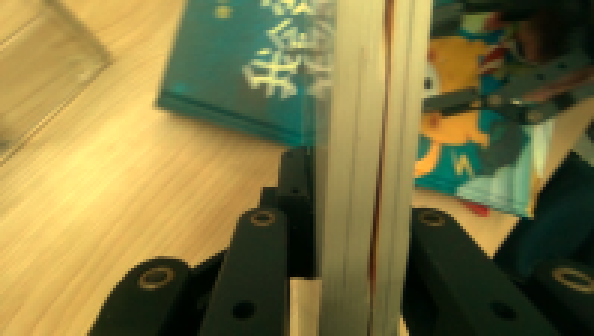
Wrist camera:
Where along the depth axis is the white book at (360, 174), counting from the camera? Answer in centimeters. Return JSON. {"answer_cm": 5.7}
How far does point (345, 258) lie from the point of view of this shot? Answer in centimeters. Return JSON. {"answer_cm": 6.2}
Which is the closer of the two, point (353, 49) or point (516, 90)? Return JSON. {"answer": "point (353, 49)"}
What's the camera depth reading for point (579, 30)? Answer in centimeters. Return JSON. {"answer_cm": 17.0}
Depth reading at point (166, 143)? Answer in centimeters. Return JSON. {"answer_cm": 20.5}
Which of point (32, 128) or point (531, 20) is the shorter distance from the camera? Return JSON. {"answer": "point (32, 128)"}
